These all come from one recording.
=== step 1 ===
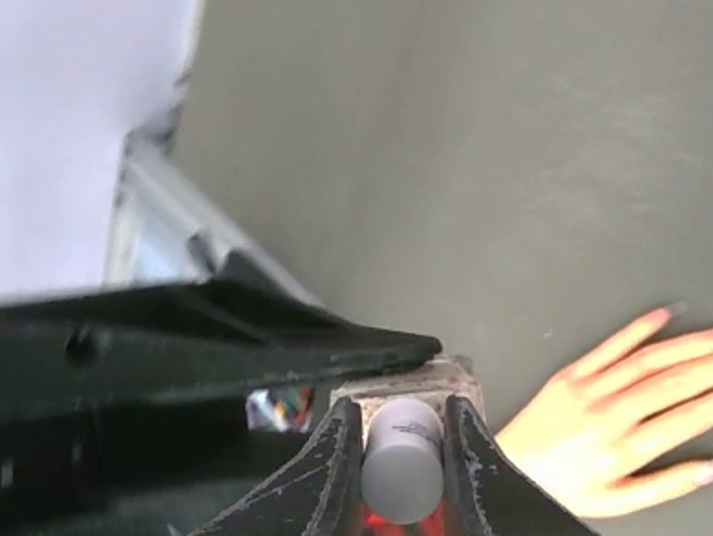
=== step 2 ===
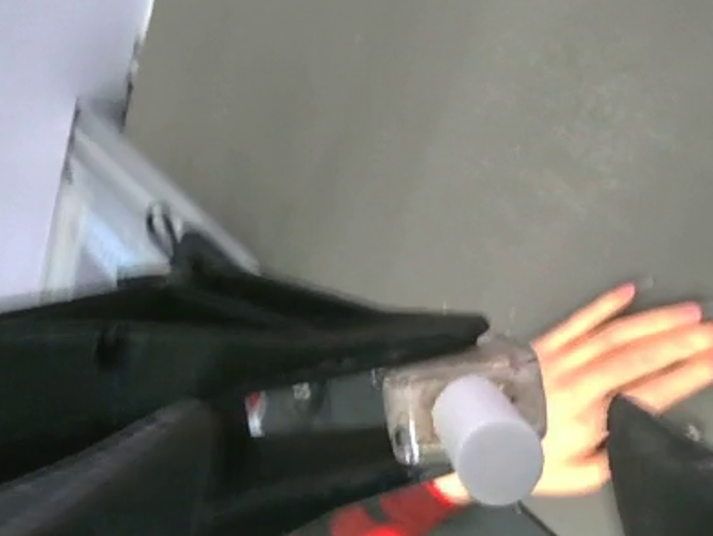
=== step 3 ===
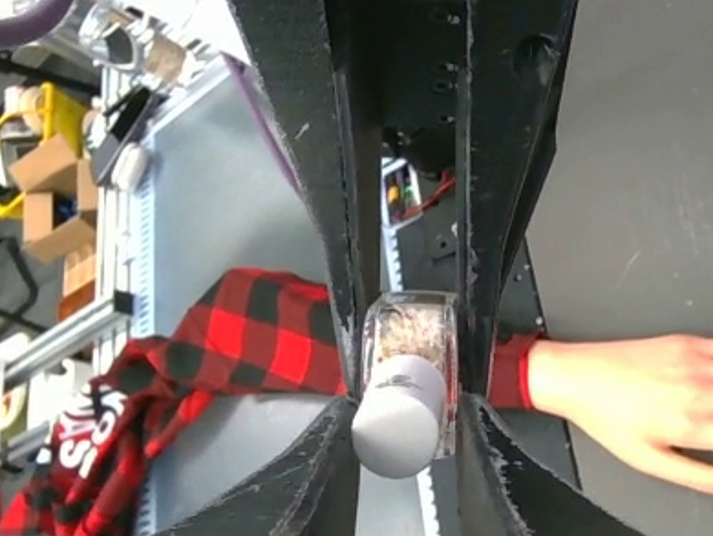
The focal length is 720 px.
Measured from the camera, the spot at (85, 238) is 255 cm away.
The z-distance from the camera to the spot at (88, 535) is 72 cm.
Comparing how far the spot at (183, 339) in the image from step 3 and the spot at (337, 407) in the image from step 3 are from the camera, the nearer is the spot at (337, 407) in the image from step 3.
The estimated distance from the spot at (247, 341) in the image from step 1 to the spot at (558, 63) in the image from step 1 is 30 cm.
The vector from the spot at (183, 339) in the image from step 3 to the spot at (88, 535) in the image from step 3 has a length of 23 cm.
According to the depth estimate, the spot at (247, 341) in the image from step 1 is 18 cm from the camera.
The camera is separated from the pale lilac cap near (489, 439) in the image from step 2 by 12 cm.
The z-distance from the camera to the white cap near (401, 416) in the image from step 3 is 12 cm.
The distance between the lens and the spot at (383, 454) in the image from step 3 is 12 cm.
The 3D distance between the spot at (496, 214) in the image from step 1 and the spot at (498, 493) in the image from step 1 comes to 37 cm.
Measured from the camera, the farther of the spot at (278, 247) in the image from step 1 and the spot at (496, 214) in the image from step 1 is the spot at (278, 247) in the image from step 1.
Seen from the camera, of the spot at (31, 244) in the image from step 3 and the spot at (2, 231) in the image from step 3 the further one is the spot at (2, 231) in the image from step 3.
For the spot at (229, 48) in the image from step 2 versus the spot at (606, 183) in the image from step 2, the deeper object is the spot at (229, 48) in the image from step 2.
